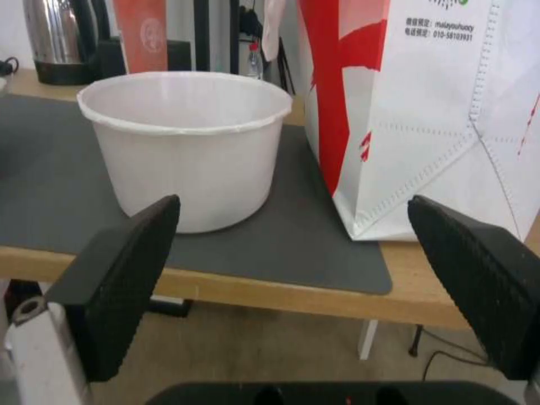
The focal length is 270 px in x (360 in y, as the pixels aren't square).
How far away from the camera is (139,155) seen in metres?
0.23

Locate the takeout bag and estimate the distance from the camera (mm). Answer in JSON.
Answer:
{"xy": [428, 107], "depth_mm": 240}

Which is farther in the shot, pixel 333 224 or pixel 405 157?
pixel 333 224

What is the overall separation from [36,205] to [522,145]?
1.655 feet

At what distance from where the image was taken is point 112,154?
246 millimetres

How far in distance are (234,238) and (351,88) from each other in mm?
156

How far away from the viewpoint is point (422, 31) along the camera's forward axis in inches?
8.82

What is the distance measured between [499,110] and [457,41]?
0.212ft

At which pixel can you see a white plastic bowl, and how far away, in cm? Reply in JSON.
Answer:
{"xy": [185, 147], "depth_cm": 22.4}

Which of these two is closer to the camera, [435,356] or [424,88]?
[424,88]

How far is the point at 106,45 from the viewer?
0.69m

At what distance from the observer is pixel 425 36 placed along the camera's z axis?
22.5 centimetres

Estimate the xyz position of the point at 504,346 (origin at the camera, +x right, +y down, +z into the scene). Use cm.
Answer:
(6.3, 3.0, 7.4)

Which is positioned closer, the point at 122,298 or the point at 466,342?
the point at 122,298

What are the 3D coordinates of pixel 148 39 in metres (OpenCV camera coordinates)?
(-0.193, -0.190, 0.423)

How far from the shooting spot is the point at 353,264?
0.831ft

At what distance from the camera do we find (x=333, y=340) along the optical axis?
135.4 centimetres

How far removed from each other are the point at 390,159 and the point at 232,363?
1142mm

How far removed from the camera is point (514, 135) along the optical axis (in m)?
0.25
